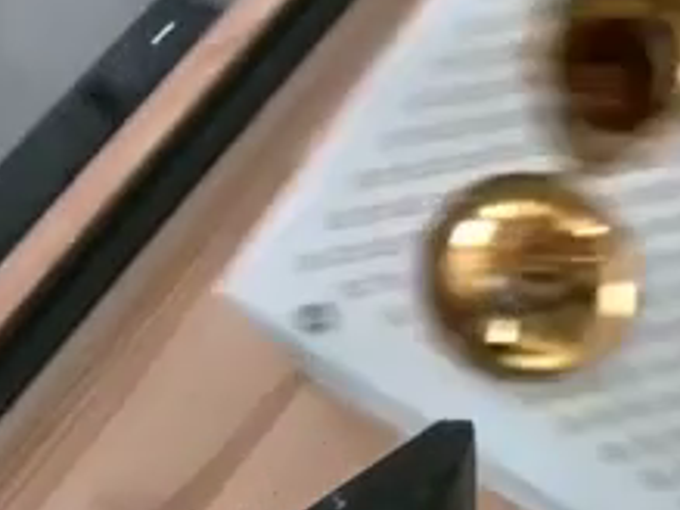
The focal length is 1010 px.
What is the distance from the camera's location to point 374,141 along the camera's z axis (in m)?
0.330

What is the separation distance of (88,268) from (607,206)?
0.836 feet

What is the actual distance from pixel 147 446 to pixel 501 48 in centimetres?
24.4

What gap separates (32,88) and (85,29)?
104mm

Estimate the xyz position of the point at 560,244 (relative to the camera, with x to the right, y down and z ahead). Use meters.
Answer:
(0.070, -0.004, 0.315)

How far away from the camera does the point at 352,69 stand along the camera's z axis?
497mm

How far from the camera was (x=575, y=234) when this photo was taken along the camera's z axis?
315 mm

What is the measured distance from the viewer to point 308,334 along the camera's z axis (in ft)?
1.040

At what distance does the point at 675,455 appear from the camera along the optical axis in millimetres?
297

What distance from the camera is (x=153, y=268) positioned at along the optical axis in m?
0.488

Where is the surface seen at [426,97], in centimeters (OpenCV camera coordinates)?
(2.9, -5.1, 33.2)

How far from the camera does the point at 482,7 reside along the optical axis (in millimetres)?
338

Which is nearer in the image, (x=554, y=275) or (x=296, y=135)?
(x=554, y=275)

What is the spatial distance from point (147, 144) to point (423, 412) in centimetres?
22.1

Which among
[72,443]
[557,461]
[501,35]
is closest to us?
[557,461]

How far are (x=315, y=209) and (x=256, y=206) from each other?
16.6cm

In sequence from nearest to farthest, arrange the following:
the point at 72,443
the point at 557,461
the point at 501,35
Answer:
1. the point at 557,461
2. the point at 501,35
3. the point at 72,443

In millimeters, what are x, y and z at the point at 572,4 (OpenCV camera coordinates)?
(78, -85, 336)

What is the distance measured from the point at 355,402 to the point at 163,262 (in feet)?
0.355

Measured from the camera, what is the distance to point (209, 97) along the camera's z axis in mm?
479

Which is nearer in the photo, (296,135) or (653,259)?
(653,259)

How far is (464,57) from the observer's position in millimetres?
334

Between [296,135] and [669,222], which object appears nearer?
[669,222]
